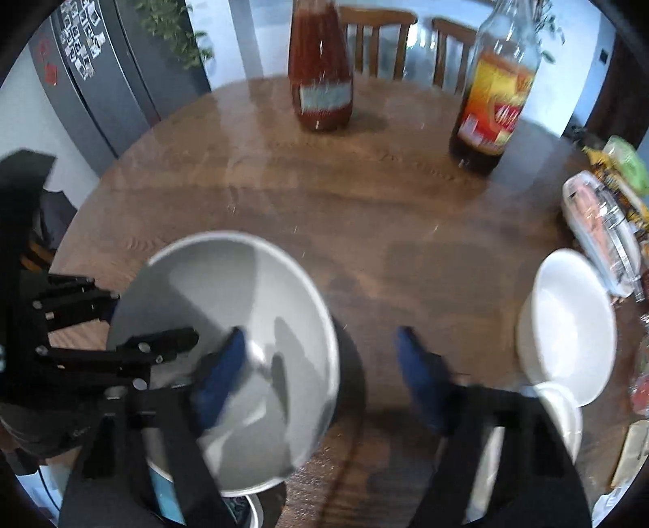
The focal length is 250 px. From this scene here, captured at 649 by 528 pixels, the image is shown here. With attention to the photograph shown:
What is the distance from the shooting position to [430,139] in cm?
25.8

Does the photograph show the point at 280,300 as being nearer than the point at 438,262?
Yes

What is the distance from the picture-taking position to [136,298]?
4.97 inches

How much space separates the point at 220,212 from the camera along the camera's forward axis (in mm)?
220

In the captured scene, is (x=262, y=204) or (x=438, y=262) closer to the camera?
(x=438, y=262)

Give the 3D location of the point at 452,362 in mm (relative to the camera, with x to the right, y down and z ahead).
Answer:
(88, 67, 148)

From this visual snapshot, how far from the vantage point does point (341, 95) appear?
223mm

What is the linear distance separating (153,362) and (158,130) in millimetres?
447

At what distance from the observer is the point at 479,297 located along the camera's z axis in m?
0.167

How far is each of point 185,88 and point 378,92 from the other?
3.686 ft

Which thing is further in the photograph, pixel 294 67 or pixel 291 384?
pixel 294 67

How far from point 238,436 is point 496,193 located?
1.047 ft

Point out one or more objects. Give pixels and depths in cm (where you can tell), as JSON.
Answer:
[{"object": "large grey-white plate", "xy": [227, 293], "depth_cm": 15.2}, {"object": "ketchup bottle", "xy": [321, 81], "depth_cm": 20.5}, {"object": "dark sauce bottle", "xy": [495, 98], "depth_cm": 14.1}, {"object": "smaller white bowl", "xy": [564, 414]}]

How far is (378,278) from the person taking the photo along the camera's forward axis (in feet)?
0.592

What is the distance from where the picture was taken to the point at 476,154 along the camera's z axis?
0.204 meters

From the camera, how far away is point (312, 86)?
0.687 feet

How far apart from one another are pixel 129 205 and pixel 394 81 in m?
0.475

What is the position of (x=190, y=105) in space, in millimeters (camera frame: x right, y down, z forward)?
(-275, -325, 372)
